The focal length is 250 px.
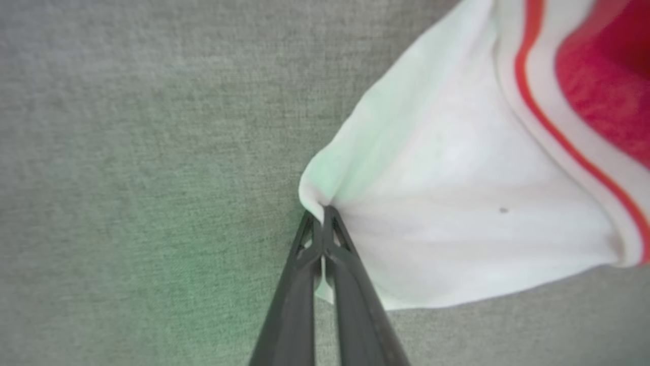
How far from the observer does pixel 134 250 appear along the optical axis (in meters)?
0.088

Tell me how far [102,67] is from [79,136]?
24 millimetres

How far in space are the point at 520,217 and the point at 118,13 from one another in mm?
154

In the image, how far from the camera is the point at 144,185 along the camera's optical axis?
83mm

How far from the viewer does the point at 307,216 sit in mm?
87

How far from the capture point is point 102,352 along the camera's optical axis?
3.74 inches

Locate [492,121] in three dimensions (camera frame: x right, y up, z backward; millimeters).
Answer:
(58, 19, -85)

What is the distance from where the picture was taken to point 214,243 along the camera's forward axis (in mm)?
89

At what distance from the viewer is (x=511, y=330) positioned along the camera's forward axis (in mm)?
114

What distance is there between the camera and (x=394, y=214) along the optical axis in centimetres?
9.2

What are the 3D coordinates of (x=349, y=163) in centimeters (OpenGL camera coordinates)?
(0.8, 0.4, -8.5)

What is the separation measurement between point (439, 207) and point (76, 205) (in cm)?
12.8

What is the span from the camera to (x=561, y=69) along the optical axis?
0.081m

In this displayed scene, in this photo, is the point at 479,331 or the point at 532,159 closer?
the point at 532,159

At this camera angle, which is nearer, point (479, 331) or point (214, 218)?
point (214, 218)

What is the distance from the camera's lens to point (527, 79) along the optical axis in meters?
0.081

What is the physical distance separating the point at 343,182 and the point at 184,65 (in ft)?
0.205

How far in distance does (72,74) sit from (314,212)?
3.48 inches

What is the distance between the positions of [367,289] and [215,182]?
5.8 cm

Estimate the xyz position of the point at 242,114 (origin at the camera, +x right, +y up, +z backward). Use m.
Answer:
(-0.026, 0.019, -0.079)
